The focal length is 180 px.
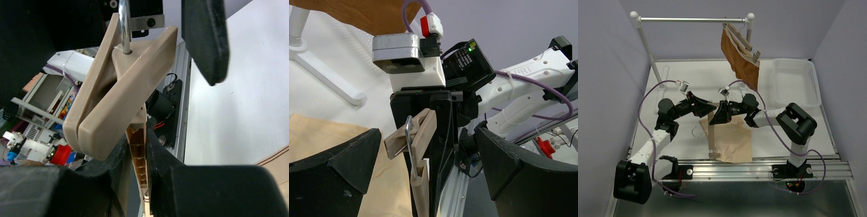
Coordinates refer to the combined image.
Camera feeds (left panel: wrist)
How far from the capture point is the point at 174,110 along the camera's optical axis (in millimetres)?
430

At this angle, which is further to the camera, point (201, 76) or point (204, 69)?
point (201, 76)

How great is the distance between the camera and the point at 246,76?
32.8cm

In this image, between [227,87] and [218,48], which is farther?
[227,87]

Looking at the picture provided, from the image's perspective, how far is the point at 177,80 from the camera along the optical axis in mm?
495

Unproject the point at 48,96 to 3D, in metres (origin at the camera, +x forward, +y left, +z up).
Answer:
(1.932, 1.055, 0.145)

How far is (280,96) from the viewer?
0.260 meters

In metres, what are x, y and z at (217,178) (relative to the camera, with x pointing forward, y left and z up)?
(0.032, -0.013, -0.013)

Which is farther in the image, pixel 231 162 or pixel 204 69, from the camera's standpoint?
pixel 231 162

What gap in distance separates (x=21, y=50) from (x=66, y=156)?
39.50 inches

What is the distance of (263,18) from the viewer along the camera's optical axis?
37.1 centimetres

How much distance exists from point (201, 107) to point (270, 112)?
5.41 inches

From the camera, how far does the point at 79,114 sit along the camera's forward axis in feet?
0.181

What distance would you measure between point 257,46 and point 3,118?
2305mm

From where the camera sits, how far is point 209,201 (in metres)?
0.030

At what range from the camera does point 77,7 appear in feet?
0.395

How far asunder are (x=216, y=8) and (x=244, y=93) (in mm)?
291
